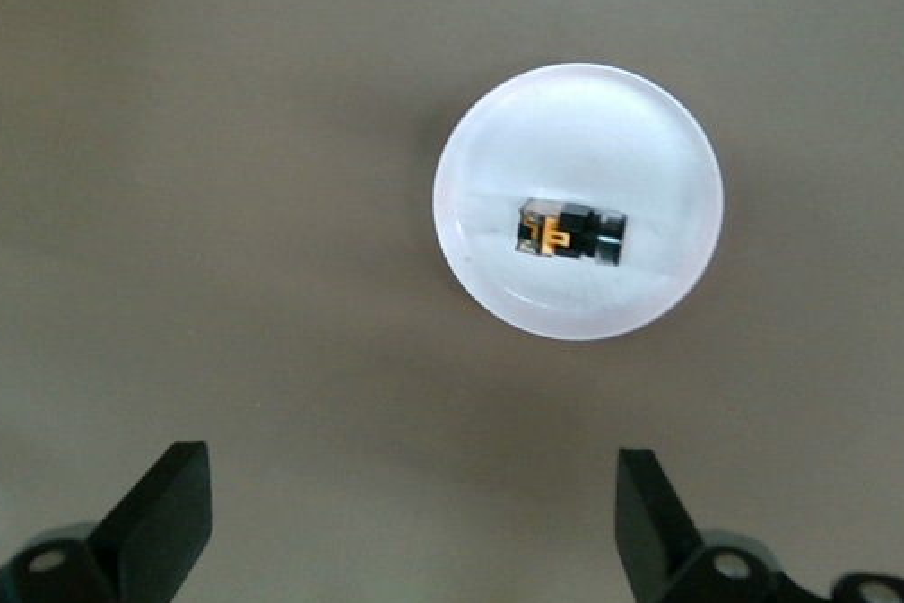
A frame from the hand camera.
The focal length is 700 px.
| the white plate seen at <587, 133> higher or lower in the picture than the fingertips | Higher. |
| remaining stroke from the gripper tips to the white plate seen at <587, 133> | 29.2 centimeters. |
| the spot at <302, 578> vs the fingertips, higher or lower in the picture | Lower. |
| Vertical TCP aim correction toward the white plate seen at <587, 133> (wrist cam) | Up. |
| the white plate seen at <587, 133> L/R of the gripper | Right. |
